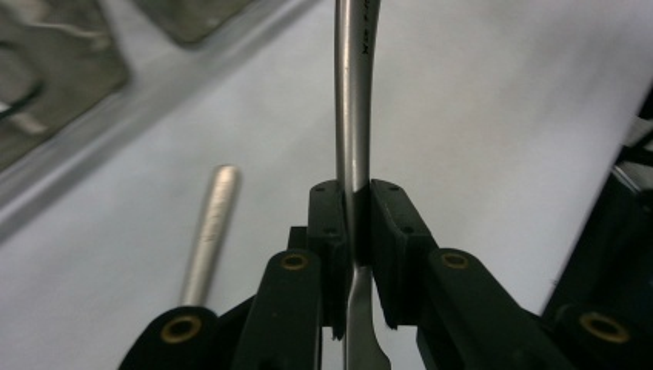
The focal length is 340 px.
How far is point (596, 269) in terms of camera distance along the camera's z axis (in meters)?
0.261

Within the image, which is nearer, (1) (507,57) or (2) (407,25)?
(2) (407,25)

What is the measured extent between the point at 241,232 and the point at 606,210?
0.967 feet

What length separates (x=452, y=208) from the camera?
20.1 cm

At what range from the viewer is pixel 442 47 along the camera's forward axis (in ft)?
0.740

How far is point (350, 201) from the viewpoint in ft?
0.286

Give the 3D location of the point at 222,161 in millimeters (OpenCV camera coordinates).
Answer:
(-52, -12, 167)

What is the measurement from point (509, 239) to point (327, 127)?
0.438 feet

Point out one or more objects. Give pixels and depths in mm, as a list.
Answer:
- knife [353,154]: 88 mm

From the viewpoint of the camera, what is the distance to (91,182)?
5.81 inches

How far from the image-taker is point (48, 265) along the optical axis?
5.38 inches

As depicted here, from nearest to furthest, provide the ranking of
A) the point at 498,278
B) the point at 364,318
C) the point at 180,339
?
the point at 180,339
the point at 364,318
the point at 498,278

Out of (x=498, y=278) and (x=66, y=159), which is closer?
(x=66, y=159)

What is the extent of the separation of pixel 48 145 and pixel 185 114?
0.058m

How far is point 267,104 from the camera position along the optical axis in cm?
18.0

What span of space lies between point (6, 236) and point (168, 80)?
94mm

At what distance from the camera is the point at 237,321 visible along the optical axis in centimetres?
6.2

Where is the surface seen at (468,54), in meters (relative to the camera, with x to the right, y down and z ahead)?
(0.099, -0.091, 0.232)
